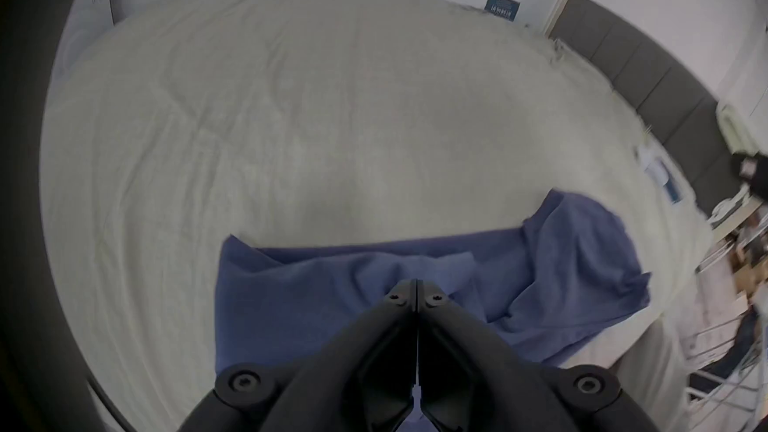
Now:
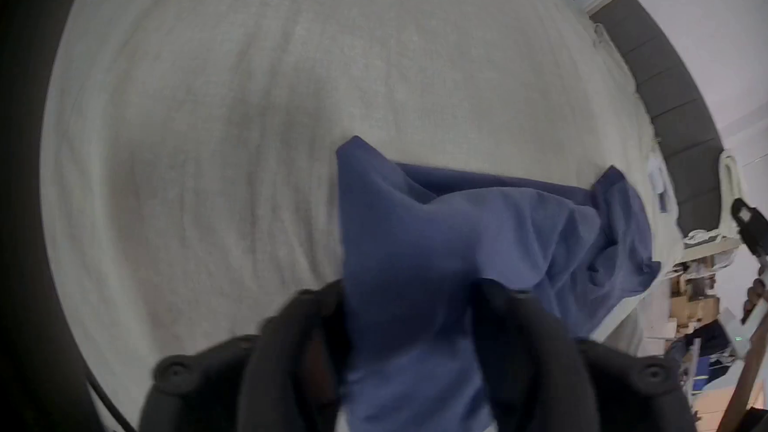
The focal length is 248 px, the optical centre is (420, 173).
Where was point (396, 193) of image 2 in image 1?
[262, 267]
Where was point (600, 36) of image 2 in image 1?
[559, 50]
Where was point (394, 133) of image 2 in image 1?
[273, 227]
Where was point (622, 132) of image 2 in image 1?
[594, 140]
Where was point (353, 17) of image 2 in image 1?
[253, 148]
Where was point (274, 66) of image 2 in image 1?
[205, 196]
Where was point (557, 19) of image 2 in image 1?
[493, 57]
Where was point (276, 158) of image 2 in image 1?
[206, 251]
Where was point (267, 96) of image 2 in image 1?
[202, 216]
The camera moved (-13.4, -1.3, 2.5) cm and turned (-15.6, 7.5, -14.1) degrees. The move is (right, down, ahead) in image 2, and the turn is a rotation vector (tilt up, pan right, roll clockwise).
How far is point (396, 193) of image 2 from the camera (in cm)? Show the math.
Match in image 1: (262, 267)
Lens distortion: too large to triangulate
Depth ≈ 11.9 cm
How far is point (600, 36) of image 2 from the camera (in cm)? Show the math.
Match in image 1: (559, 50)
Lens distortion: too large to triangulate
Depth ≈ 73.4 cm
